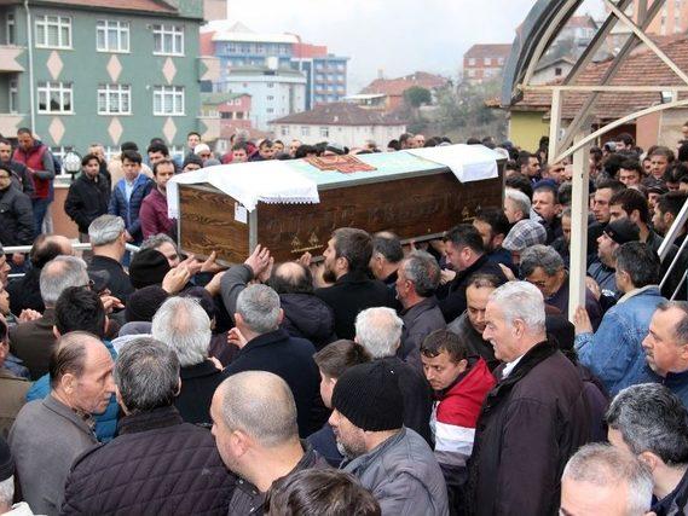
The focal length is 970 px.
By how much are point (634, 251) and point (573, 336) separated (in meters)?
1.00

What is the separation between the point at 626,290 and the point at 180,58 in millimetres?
41600

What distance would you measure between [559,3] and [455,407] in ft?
10.2

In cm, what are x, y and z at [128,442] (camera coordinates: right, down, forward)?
(-82, 71, 369)

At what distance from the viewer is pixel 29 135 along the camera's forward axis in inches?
534

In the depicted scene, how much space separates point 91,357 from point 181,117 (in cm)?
4244

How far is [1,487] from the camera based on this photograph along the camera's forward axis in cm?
330

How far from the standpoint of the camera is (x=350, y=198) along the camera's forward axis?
7674mm

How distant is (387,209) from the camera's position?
26.2 feet

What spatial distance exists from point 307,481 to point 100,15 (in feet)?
140

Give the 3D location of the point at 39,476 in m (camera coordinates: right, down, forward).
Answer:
(-1.28, 0.92, 4.06)

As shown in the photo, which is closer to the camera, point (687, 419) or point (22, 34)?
point (687, 419)

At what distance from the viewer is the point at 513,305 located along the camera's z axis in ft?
14.7

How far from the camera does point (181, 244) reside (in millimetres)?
7788

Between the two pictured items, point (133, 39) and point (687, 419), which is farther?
point (133, 39)

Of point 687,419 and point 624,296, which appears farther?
point 624,296

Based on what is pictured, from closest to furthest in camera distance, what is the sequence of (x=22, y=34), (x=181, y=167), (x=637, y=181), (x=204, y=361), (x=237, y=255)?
(x=204, y=361), (x=237, y=255), (x=637, y=181), (x=181, y=167), (x=22, y=34)

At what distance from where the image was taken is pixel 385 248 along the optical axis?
6943mm

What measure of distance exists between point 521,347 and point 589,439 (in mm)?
507

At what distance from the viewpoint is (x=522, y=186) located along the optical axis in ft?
33.6

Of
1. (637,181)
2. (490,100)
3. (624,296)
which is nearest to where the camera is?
(624,296)

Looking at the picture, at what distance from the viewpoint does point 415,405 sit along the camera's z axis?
463 centimetres

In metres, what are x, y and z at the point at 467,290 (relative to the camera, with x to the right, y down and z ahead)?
(0.74, 0.19, 5.79)
